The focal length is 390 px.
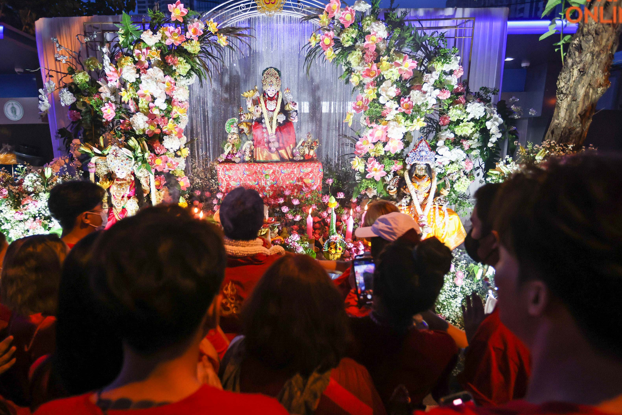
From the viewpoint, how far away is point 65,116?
277 inches

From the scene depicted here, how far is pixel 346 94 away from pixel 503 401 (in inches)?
279

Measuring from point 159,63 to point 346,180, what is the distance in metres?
3.80

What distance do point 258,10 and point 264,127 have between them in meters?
1.72

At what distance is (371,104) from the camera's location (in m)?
5.36

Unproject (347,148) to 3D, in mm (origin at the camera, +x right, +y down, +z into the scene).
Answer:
(710, -1170, 7948)

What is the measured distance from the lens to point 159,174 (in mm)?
5552

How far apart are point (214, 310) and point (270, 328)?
0.54 feet

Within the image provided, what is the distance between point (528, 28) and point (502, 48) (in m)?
0.85

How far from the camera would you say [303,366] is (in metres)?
1.06

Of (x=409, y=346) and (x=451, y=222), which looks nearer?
(x=409, y=346)

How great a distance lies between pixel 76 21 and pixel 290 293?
7653 millimetres

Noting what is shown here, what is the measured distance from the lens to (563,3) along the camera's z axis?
1977 mm

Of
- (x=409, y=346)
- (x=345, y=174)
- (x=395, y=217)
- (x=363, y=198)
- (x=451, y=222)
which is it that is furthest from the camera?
(x=345, y=174)

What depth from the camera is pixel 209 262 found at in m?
0.77

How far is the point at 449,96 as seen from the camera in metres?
5.16

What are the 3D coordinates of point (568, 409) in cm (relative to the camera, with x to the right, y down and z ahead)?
(40, 32, 64)

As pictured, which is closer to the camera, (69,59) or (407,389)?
(407,389)

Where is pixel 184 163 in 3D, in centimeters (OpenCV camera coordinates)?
(-200, -69, 604)

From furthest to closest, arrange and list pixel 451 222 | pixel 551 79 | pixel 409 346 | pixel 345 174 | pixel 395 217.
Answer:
1. pixel 551 79
2. pixel 345 174
3. pixel 451 222
4. pixel 395 217
5. pixel 409 346

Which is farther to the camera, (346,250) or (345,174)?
(345,174)

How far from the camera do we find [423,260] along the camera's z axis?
1.38 m

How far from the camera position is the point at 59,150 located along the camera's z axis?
22.9 ft
